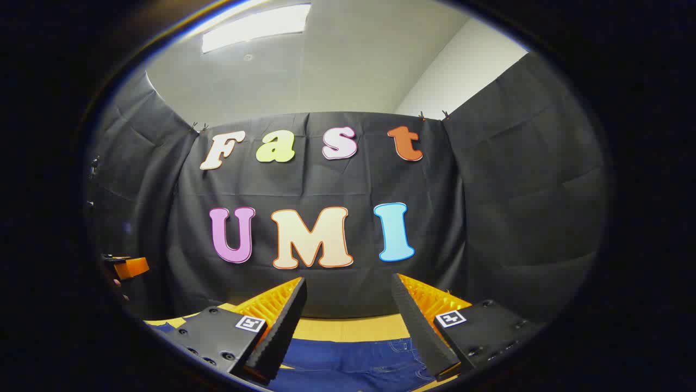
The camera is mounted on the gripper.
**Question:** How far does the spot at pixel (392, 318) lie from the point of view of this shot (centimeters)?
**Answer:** 65.4 centimeters.

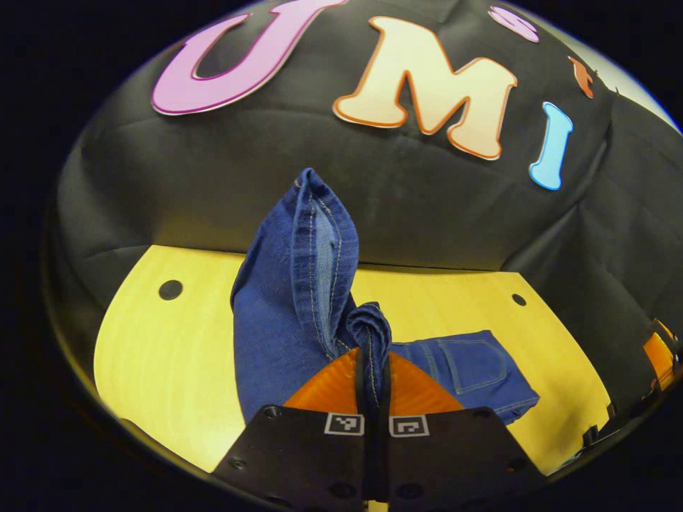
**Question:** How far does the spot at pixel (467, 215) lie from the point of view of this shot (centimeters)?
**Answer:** 43.8 centimeters.

